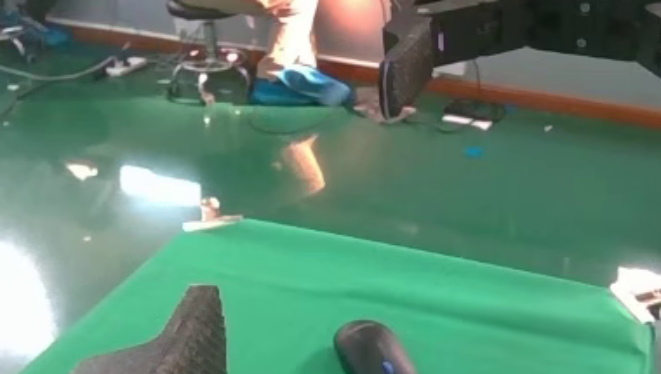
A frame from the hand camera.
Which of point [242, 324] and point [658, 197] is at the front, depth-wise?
Should be point [242, 324].
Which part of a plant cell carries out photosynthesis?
The chloroplast
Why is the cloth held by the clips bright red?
The cloth isn't red; it is green.
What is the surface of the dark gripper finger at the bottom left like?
It has a rough, ridged texture.
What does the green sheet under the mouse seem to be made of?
It seems to be made of fabric.
